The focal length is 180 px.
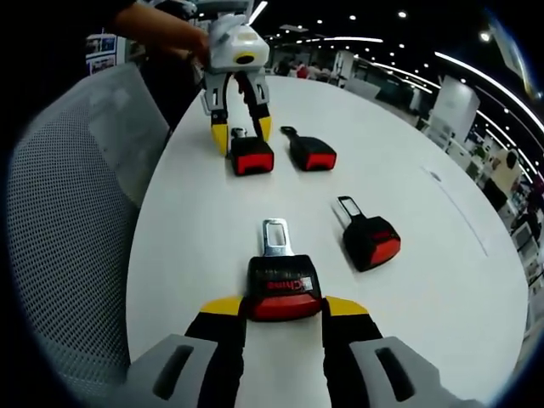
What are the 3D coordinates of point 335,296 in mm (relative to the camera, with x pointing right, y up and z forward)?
(50, -73, 135)

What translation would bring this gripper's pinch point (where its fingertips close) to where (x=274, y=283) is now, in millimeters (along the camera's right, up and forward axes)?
(-5, 14, -15)

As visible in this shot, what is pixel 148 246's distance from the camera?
0.463 feet

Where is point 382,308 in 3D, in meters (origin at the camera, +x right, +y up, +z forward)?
(0.096, -0.091, 0.126)

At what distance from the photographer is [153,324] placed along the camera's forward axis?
95mm

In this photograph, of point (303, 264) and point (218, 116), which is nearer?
point (303, 264)

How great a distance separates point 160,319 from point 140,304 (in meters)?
0.023

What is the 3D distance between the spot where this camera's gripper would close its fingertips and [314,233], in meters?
0.073

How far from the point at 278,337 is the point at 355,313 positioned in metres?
0.064

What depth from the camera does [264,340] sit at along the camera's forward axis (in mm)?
106

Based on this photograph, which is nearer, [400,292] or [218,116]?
[400,292]

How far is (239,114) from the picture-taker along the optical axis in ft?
1.290

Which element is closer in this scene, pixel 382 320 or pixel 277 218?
pixel 382 320

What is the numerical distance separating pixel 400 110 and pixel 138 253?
6121 millimetres

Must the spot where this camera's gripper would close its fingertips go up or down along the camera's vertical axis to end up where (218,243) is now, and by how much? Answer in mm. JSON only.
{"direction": "up", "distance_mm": 31}

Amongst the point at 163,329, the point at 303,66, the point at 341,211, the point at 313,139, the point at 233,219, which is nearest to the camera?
the point at 163,329

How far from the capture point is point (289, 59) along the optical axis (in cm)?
408.2

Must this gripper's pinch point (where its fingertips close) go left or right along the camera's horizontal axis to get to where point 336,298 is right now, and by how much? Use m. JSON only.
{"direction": "right", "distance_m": 0.032}

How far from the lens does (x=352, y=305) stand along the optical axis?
0.086m

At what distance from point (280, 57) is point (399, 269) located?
6.135m

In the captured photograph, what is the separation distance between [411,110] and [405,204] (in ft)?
19.296

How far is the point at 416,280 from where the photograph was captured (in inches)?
5.72

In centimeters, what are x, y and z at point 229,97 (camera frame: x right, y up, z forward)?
(-16.4, 39.3, 52.5)

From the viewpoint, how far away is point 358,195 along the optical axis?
229 millimetres

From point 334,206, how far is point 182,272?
0.578 feet

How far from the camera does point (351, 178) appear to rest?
0.837 ft

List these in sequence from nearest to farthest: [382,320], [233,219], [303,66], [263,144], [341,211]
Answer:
1. [382,320]
2. [233,219]
3. [341,211]
4. [263,144]
5. [303,66]
